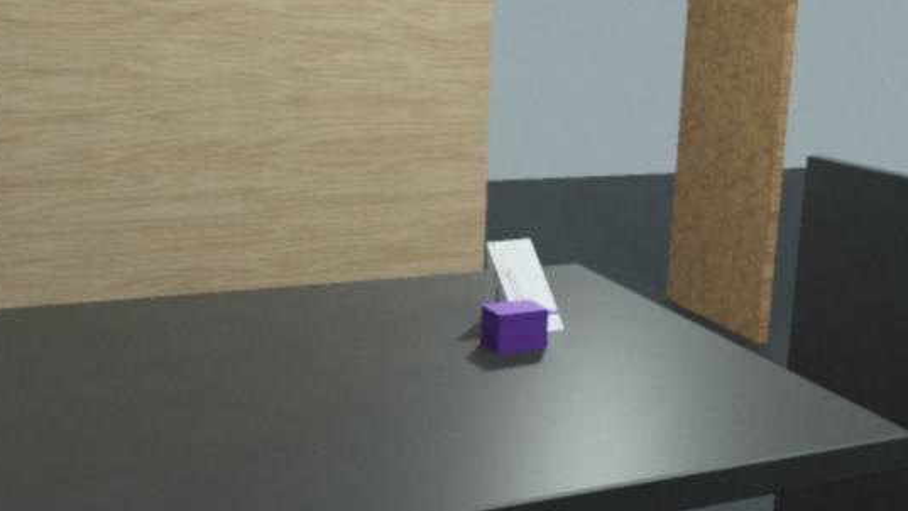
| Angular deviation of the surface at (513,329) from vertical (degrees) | 0 |
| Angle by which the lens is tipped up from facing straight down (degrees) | 76 |
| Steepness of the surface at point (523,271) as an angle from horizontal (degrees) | 47 |
